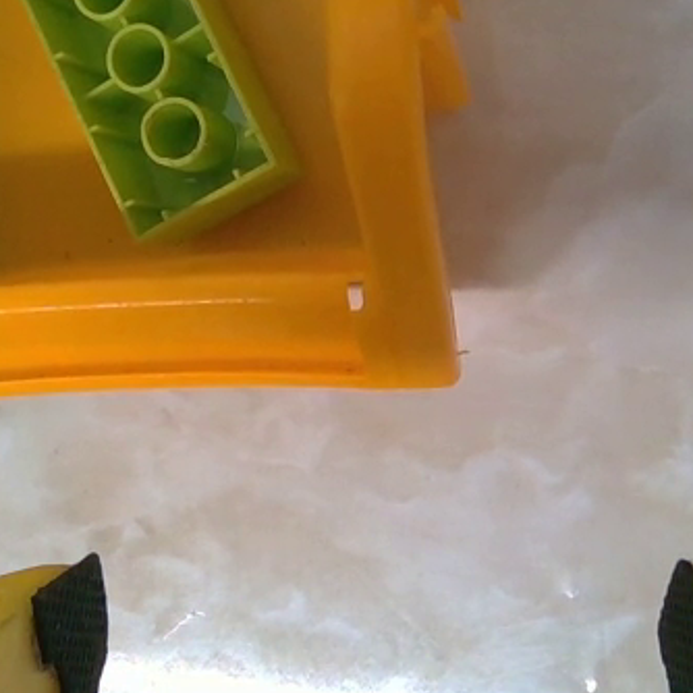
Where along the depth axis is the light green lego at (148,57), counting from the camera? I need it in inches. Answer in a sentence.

It's 6.3in away.

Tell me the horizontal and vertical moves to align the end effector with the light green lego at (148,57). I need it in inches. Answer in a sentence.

Adjust 1.8in left and 1.8in up.

